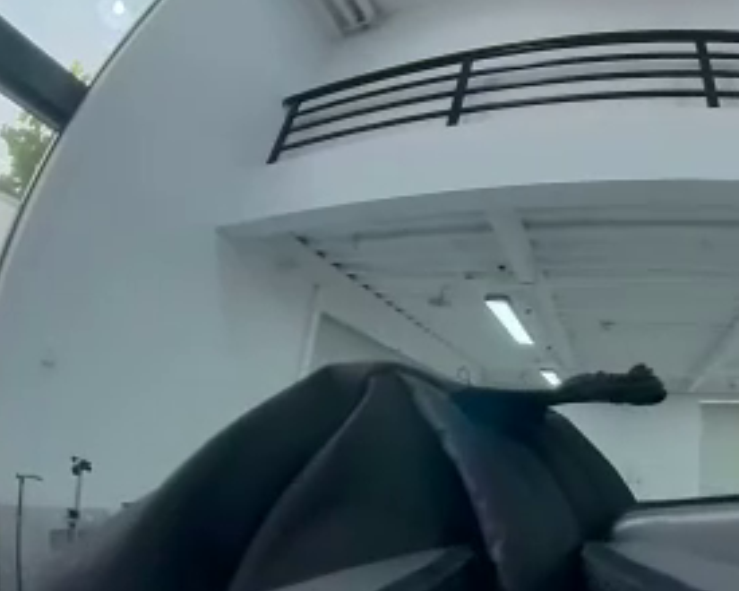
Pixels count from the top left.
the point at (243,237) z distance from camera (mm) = 3035
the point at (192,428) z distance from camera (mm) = 2721
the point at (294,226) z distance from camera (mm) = 2713
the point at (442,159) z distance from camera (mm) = 2045
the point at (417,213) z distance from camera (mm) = 2207
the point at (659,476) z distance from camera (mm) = 4758
